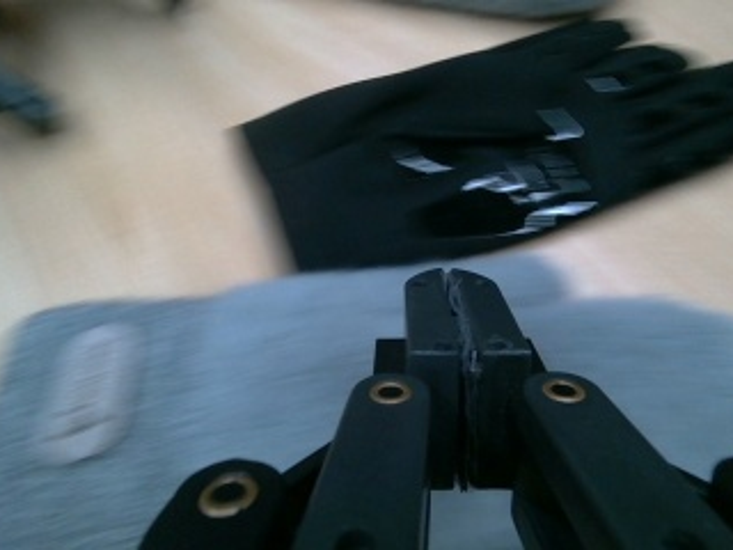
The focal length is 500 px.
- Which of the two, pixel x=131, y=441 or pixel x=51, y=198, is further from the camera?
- Pixel x=51, y=198.
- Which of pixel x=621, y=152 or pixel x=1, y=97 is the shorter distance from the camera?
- Pixel x=621, y=152 is nearer.
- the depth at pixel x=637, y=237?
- Looks like 178 millimetres.
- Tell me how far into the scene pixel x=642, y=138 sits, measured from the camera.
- Looks like 182 millimetres.
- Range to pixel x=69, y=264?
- Its depth is about 197 millimetres.
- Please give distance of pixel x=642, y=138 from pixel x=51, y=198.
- About 238 millimetres, straight-line.
